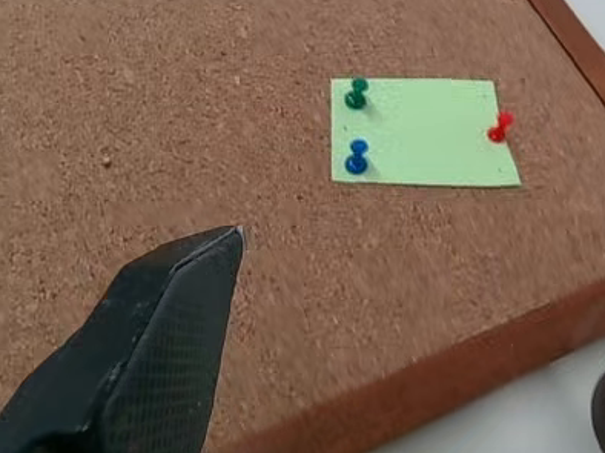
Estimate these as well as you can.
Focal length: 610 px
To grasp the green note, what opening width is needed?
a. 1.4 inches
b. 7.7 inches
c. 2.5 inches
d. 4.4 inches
c
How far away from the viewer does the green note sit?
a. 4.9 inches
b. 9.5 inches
b
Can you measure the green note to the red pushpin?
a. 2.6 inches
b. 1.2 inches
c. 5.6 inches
b
